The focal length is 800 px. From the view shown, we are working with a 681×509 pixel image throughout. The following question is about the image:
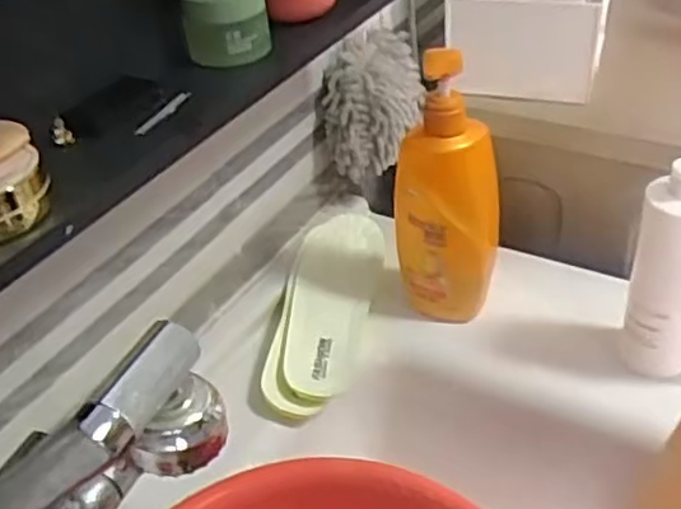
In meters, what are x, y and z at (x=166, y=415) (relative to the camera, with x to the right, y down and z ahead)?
(-0.083, 0.077, 0.381)

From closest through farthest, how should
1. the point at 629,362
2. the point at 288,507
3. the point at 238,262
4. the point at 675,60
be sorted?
the point at 288,507 → the point at 629,362 → the point at 238,262 → the point at 675,60

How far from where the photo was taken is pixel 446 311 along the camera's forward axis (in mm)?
765

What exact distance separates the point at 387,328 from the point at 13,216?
415mm

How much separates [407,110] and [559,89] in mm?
162

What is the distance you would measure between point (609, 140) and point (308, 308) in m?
0.349

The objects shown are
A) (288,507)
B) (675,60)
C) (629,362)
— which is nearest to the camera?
(288,507)

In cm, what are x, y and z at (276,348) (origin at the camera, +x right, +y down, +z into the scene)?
(-5.8, 8.5, 72.3)

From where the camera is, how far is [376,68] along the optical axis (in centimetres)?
80.6

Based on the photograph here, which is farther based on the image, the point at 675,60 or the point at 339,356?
the point at 675,60

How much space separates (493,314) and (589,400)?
124 mm

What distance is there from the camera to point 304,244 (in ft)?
2.699

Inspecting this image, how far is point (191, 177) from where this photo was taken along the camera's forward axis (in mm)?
682

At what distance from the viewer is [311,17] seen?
64.6 cm

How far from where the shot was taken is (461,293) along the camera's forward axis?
2.457ft

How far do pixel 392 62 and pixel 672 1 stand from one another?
54.9cm

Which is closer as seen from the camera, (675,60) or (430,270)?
(430,270)

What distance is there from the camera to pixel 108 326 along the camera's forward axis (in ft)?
2.105

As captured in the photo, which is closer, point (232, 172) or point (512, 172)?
point (232, 172)

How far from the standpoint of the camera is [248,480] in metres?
0.568

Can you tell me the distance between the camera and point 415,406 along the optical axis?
725 mm

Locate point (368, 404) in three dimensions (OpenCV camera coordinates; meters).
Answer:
(0.025, 0.136, 0.722)

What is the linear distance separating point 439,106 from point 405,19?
0.291 meters
